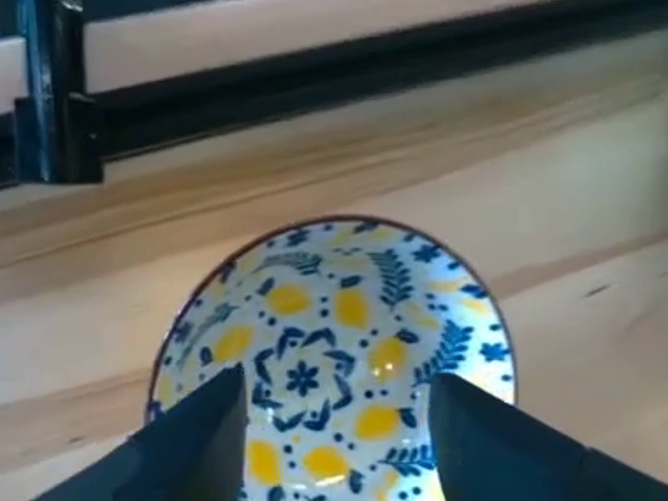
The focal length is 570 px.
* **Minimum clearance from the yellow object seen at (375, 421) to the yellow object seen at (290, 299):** 4.6 cm
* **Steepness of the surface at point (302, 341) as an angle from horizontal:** 10°
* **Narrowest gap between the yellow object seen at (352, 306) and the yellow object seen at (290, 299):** 1.1 cm
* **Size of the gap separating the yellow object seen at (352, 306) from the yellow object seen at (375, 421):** 3.1 cm
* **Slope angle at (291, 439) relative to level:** 24°
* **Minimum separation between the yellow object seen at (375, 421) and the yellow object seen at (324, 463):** 1.0 cm
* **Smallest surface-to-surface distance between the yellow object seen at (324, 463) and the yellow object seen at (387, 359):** 3.1 cm
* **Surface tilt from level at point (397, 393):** 36°
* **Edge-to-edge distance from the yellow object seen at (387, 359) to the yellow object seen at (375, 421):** 1.0 cm
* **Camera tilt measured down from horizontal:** 70°
